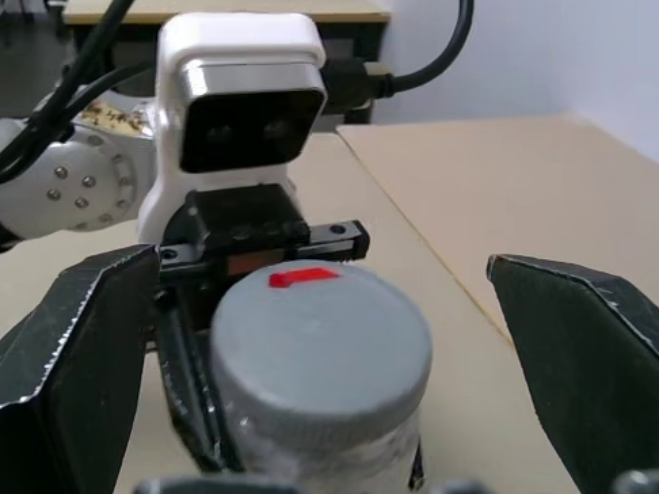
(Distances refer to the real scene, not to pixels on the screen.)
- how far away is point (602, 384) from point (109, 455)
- about 67 mm
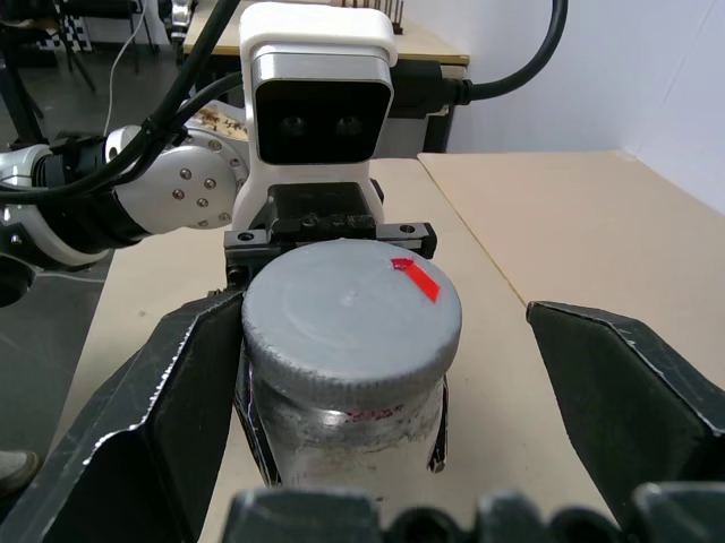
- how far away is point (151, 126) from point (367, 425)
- about 136 mm
